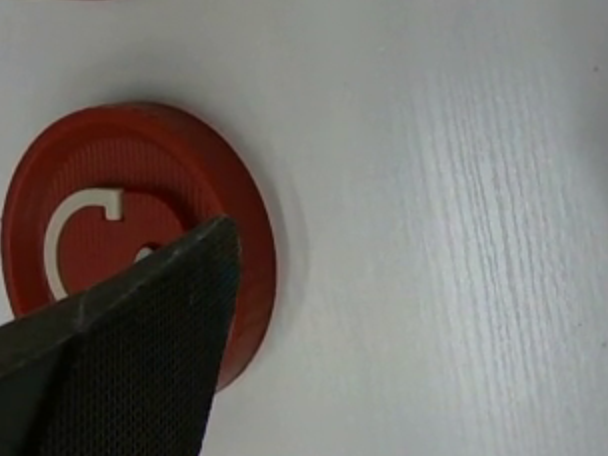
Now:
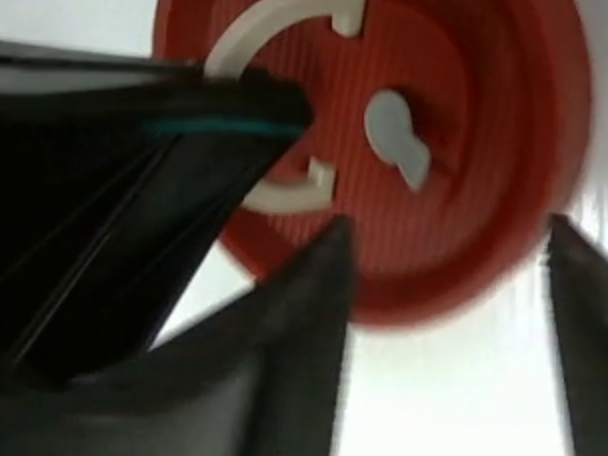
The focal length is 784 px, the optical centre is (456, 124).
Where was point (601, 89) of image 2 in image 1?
[261, 185]
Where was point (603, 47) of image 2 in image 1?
[258, 159]
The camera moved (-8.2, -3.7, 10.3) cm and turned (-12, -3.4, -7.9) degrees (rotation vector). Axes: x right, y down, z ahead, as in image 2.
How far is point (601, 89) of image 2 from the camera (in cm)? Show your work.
Match in image 1: (261, 185)
Lens distortion: small
Without the rotation = (261, 185) rotated by (12, 3.4, 7.9) degrees = (313, -3)
Shift in x = 313 - 601 = -288 px
Pixels from centre = 313 - 456 = -143 px
Depth = (focal length × move right - pixels from centre × move ahead) / shift = (784 × (-8.2) - (-143) × 10.3) / (-288) = (-6428.8 - (-1472.9)) / (-288) = -4955.9 / (-288) = 17.2 cm
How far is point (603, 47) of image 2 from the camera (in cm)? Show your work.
Match in image 1: (258, 159)
Lens distortion: small
Without the rotation = (258, 159) rotated by (12, 3.4, 7.9) degrees = (313, -30)
Shift in x = 313 - 603 = -290 px
Pixels from centre = 313 - 456 = -143 px
Depth = (focal length × move right - pixels from centre × move ahead) / shift = (784 × (-8.2) - (-143) × 10.3) / (-290) = (-6428.8 - (-1472.9)) / (-290) = -4955.9 / (-290) = 17.1 cm
